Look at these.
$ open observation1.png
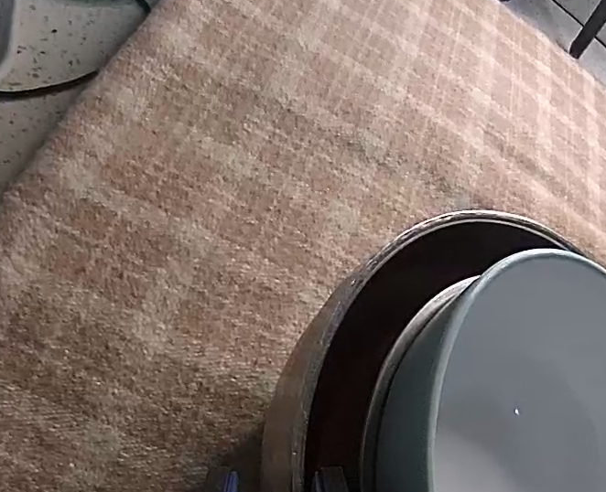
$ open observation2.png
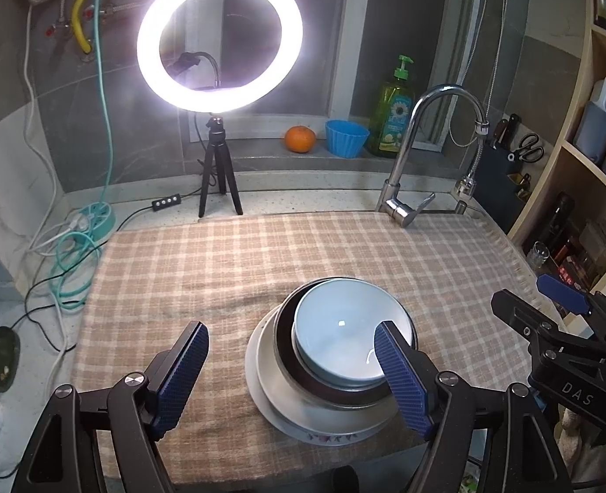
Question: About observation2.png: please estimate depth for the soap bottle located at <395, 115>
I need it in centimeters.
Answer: 59.1

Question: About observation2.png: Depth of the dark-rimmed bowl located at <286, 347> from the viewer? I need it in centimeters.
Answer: 22.4

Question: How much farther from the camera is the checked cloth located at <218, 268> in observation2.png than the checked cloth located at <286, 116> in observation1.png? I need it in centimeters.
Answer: 17.5

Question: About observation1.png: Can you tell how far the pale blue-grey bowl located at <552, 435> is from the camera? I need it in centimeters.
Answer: 13.6

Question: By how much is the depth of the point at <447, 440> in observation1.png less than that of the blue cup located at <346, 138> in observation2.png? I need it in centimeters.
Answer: 46.4

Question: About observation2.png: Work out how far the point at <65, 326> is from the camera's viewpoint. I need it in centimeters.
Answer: 30.7

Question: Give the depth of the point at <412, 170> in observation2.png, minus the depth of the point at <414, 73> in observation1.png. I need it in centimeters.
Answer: 42.6

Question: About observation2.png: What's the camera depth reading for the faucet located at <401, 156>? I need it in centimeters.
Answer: 48.9

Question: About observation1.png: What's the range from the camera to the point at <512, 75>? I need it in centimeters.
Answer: 32.3

